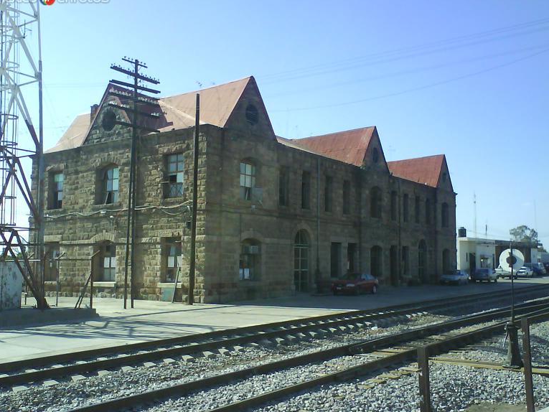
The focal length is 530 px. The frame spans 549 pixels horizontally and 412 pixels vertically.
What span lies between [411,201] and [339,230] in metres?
12.4

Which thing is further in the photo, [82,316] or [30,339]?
[82,316]

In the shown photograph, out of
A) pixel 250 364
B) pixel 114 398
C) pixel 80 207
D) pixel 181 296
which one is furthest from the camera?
pixel 80 207

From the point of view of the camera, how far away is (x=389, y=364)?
10.5 m

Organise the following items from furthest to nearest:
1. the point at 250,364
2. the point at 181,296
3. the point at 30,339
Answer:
1. the point at 181,296
2. the point at 30,339
3. the point at 250,364

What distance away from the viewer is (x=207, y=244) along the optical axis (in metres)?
24.5

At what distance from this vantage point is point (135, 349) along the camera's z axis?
12.1 meters

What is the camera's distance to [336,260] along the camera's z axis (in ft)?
114

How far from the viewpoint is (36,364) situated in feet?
33.8

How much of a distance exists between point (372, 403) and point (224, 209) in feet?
59.6

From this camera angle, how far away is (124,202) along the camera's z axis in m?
27.8

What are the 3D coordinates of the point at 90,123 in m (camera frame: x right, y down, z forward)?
(-11.77, -5.29, 34.02)

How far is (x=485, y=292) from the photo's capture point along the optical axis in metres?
33.1

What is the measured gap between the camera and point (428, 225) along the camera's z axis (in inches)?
1850

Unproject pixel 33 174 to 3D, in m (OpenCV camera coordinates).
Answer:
(-14.95, -1.98, 33.07)

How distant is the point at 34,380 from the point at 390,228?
33.5 meters

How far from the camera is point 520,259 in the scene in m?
13.2

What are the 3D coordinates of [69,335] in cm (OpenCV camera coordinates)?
(-545, 345, 1425)

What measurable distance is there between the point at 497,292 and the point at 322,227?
38.8ft

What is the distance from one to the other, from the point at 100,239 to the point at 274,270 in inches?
372

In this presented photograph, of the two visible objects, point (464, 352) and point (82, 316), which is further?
point (82, 316)

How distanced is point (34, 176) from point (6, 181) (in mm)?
16086
